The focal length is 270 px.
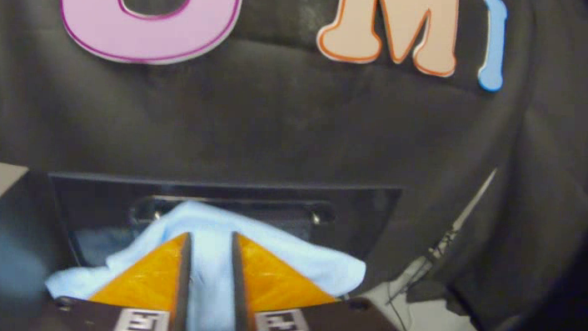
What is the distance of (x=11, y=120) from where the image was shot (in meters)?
0.275

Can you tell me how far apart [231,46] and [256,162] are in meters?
0.229

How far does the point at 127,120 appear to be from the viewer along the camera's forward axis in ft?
1.172

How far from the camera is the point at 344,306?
3.23 inches

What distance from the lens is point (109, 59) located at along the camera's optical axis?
0.959 feet

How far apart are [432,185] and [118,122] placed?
765 millimetres

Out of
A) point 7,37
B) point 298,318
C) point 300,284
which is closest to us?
point 298,318

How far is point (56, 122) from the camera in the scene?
12.38 inches

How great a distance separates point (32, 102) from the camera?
279 mm

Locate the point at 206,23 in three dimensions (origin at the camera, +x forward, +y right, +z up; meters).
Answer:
(0.305, -0.107, 0.217)

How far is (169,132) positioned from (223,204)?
0.217 meters

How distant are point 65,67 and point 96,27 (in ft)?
0.295

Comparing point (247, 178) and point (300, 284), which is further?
point (247, 178)

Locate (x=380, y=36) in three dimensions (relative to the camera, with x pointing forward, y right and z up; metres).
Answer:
(0.387, 0.155, 0.230)

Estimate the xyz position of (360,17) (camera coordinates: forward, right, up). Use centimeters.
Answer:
(35.6, 11.8, 25.1)

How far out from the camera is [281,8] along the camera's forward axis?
321mm

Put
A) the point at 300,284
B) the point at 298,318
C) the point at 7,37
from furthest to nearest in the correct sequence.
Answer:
the point at 7,37 → the point at 300,284 → the point at 298,318

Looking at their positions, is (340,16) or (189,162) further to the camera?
(189,162)

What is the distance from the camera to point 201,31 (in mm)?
309

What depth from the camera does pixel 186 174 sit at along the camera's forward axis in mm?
448

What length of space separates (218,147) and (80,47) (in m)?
0.289

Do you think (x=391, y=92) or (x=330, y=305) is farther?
(x=391, y=92)

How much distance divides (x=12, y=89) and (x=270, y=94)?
445mm
